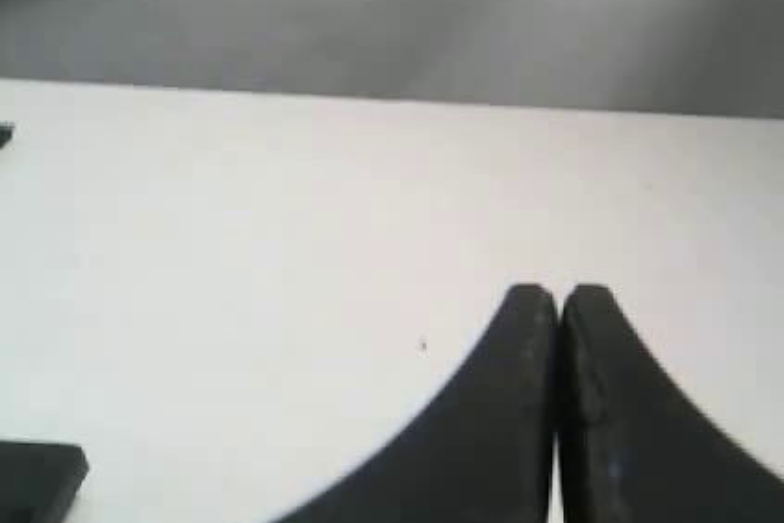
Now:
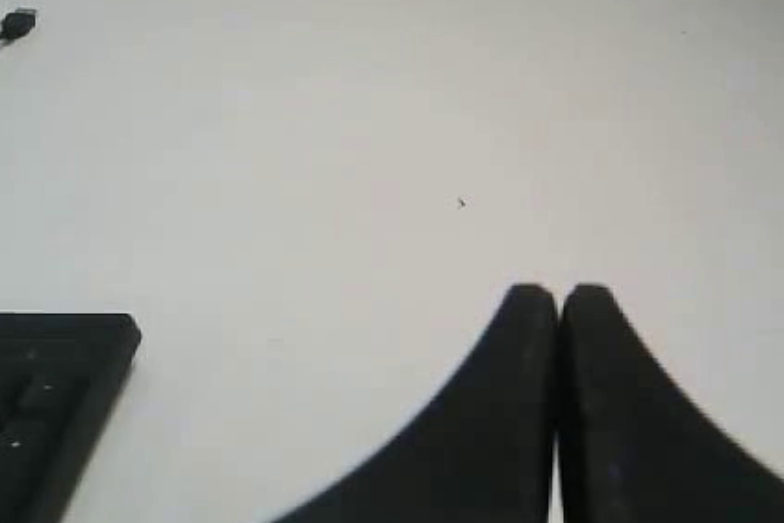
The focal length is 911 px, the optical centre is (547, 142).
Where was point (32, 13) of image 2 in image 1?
[9, 129]
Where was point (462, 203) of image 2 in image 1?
[423, 345]
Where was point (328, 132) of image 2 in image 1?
[297, 265]
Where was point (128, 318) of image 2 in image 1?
[78, 449]
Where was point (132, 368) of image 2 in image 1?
[77, 498]
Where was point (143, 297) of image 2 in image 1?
[94, 427]
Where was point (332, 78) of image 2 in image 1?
[305, 211]
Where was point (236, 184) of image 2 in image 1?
[200, 313]
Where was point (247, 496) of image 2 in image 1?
out of view
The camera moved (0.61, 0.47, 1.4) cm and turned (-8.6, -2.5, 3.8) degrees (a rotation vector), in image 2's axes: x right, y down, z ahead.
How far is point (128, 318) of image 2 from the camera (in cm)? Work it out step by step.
In image 1: (78, 449)
Lens distortion: small
With the camera's turn undone = (78, 449) rotated by (8.6, 2.5, -3.8) degrees = (160, 325)
Parallax in x = 160 − 128 = 32 px
Pixels from centre = 160 − 547 = -387 px
Depth = (focal length × move right − pixels from centre × move ahead) / parallax = (911 × 0.61 − (-387) × 1.4) / 32 = (555.71 − (-541.8)) / 32 = 1097.51 / 32 = 34.3 cm
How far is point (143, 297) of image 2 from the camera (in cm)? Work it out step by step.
In image 1: (94, 427)
Lens distortion: small
With the camera's turn undone = (94, 427) rotated by (8.6, 2.5, -3.8) degrees = (172, 305)
Parallax in x = 172 − 143 = 29 px
Pixels from centre = 172 − 547 = -375 px
Depth = (focal length × move right − pixels from centre × move ahead) / parallax = (911 × 0.61 − (-375) × 1.4) / 29 = (555.71 − (-525)) / 29 = 1080.71 / 29 = 37.3 cm
